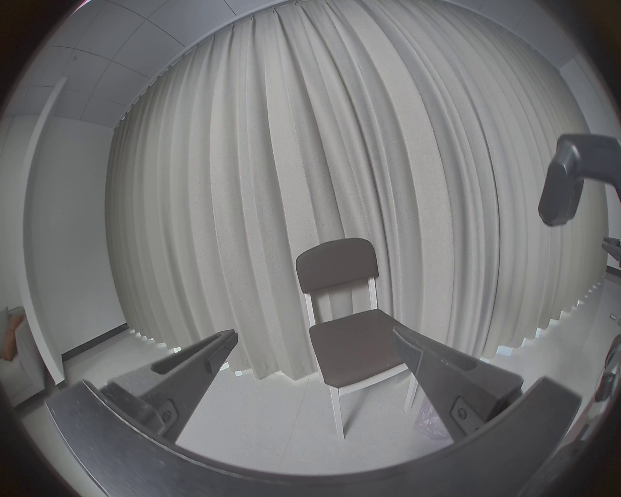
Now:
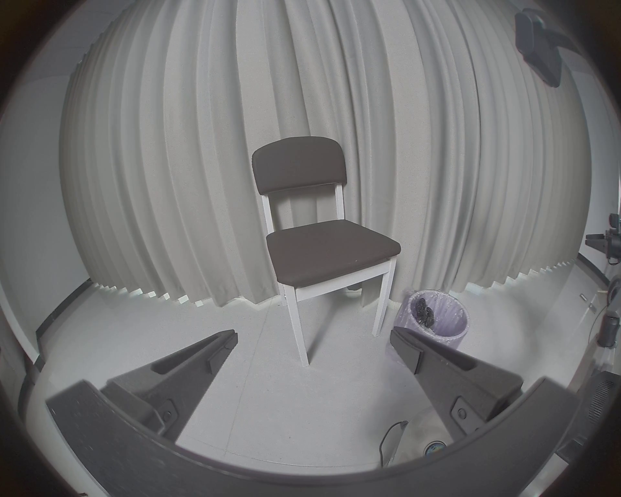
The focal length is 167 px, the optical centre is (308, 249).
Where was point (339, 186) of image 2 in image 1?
[371, 279]
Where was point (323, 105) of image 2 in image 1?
[354, 206]
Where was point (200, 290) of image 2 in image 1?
[241, 361]
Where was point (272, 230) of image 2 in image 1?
[313, 323]
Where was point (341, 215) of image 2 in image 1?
[374, 305]
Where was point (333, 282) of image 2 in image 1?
[369, 380]
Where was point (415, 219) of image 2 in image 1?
[442, 305]
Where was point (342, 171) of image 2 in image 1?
[374, 266]
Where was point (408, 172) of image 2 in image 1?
[433, 264]
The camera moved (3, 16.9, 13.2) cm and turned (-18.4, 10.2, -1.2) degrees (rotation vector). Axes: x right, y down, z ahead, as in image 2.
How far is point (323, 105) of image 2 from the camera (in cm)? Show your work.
Same point in image 1: (354, 206)
Lens distortion: too large to triangulate
Estimated depth ≈ 58.7 cm
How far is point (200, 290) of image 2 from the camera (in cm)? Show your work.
Same point in image 1: (241, 361)
Lens distortion: too large to triangulate
Estimated depth ≈ 91.5 cm
